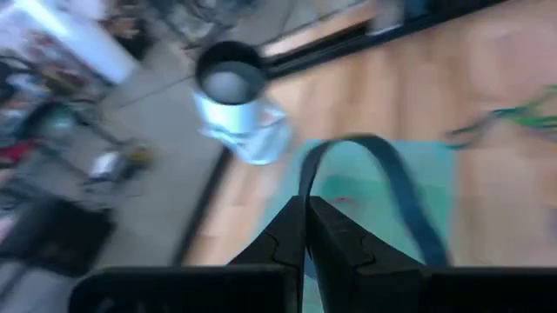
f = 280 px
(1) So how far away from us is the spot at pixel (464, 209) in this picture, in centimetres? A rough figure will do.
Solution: approximately 29 cm
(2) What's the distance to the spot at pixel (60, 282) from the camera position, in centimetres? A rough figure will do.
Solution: approximately 214 cm
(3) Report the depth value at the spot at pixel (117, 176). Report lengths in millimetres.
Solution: approximately 2852 mm
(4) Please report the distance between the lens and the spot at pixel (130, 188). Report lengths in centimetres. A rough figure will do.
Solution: approximately 261 cm
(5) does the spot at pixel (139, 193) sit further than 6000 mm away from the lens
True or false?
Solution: false
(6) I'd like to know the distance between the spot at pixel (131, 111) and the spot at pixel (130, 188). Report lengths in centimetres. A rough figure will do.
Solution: approximately 169 cm
